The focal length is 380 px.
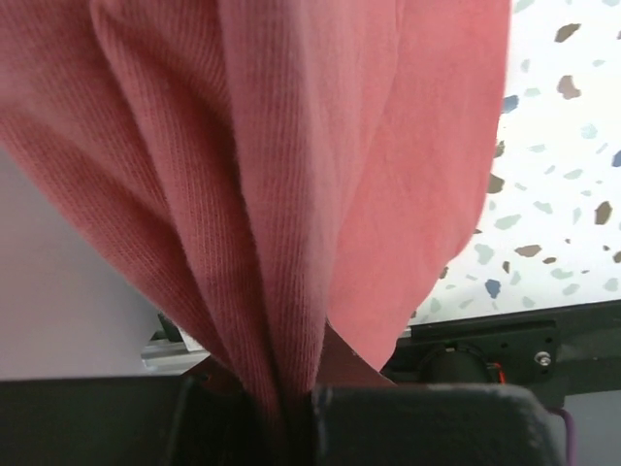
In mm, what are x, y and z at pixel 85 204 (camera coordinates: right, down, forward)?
(-44, -6, 71)

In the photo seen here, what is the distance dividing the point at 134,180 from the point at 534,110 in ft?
0.927

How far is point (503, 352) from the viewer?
1.180 feet

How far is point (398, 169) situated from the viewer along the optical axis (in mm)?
238

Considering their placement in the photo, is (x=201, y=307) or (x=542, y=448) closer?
(x=542, y=448)

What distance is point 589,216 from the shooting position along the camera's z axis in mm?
302

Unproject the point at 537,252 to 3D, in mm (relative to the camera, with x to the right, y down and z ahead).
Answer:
(186, 14, 318)

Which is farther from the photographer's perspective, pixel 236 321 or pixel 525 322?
pixel 525 322

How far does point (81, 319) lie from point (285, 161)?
0.998ft

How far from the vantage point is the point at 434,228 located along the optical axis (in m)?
0.264

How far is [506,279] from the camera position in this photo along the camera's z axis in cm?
33.0

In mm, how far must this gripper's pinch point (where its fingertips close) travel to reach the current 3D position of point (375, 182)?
111

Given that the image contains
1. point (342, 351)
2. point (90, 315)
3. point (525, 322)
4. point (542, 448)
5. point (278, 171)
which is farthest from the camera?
point (525, 322)

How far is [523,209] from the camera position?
0.985 ft

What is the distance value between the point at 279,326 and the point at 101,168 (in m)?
0.045

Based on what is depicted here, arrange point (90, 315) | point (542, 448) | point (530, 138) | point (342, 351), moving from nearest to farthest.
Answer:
point (542, 448) → point (342, 351) → point (530, 138) → point (90, 315)

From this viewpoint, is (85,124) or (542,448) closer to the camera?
(542,448)

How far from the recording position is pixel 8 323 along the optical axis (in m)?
0.235

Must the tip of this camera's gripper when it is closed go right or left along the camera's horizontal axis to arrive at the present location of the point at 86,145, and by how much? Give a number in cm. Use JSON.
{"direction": "left", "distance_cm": 3.5}

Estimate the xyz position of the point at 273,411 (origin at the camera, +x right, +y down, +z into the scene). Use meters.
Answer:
(-0.007, 0.029, 0.063)

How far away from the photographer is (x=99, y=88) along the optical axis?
0.226ft

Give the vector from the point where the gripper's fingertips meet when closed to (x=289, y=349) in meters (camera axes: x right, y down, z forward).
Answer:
(0.003, -0.003, -0.075)

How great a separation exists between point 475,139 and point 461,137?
13mm

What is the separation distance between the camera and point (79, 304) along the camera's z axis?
0.297 metres

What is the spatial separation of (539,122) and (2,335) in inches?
15.09

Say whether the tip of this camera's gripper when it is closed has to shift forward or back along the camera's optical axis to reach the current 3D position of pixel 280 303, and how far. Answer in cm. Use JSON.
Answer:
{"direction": "back", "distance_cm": 7.7}

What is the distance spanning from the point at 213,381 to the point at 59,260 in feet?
0.906
